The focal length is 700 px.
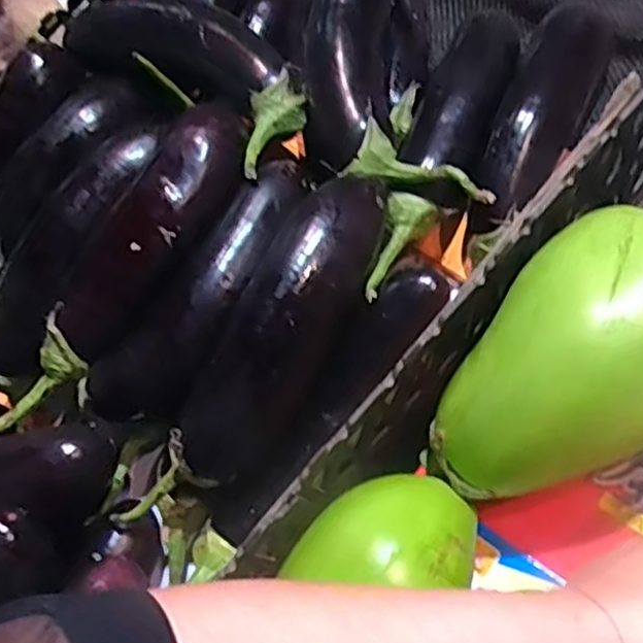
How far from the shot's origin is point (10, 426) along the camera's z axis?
1.642ft

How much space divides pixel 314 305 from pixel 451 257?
15.8cm

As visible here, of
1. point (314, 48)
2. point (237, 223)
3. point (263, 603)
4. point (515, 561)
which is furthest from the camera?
point (314, 48)

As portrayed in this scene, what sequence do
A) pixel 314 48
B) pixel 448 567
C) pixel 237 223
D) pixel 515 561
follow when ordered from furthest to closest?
pixel 314 48, pixel 237 223, pixel 515 561, pixel 448 567

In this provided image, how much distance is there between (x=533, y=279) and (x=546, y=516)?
0.510 feet

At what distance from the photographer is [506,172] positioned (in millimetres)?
488

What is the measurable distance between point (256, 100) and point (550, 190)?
24.6cm

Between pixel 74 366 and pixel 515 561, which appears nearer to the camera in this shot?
pixel 515 561

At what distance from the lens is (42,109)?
577 millimetres

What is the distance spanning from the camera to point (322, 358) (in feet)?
1.424

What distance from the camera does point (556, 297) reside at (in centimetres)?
36.3

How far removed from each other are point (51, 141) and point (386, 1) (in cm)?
28.5

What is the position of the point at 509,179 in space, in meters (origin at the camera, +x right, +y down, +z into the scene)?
(0.132, -0.099, 0.487)

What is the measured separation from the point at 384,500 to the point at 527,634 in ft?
0.465

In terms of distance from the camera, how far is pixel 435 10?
2.039 feet

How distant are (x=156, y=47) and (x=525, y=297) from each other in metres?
0.382

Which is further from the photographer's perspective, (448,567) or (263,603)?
(448,567)

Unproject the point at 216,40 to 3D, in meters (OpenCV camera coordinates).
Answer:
(-0.083, -0.223, 0.566)

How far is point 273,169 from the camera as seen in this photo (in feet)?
1.654

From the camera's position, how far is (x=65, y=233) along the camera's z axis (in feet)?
1.723

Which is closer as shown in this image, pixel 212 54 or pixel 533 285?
pixel 533 285

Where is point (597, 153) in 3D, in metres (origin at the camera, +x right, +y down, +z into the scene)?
(0.161, -0.099, 0.407)

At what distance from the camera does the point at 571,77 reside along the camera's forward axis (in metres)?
0.506
